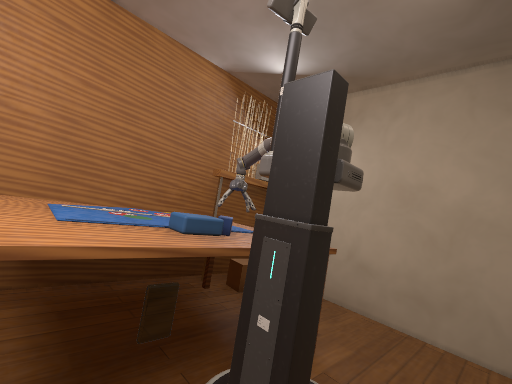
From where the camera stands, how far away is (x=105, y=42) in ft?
7.500

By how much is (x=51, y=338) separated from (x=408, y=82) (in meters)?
3.692

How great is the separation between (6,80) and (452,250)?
3.824 metres

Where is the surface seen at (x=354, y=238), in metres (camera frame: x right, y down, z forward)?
(1.113, 0.525, 2.890)

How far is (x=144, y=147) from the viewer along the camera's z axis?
2.585 m

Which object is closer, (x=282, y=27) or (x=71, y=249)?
(x=71, y=249)

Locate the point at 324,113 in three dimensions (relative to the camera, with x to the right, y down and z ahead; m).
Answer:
(0.200, -0.229, 0.746)

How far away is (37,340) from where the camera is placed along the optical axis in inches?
56.65

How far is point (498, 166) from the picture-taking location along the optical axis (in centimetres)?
213.1

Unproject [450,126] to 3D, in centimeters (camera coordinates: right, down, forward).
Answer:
(183.5, -61.8, 241.4)

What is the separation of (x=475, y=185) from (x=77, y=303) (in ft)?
11.110

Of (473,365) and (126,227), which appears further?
(473,365)

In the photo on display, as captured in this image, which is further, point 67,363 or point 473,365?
point 473,365

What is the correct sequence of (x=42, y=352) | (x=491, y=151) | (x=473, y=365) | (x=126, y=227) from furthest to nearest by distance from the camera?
(x=491, y=151)
(x=473, y=365)
(x=42, y=352)
(x=126, y=227)

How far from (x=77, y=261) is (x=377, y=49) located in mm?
3311

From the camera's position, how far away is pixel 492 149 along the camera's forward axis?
2175 mm

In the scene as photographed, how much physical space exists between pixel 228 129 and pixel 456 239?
265.4 cm

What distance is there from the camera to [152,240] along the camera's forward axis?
1.036m

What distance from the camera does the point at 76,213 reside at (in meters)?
1.373

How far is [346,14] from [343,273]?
98.83 inches

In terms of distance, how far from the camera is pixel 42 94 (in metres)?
2.019

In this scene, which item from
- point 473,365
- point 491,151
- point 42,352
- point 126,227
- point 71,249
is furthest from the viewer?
point 491,151

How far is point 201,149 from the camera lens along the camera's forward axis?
3037 millimetres
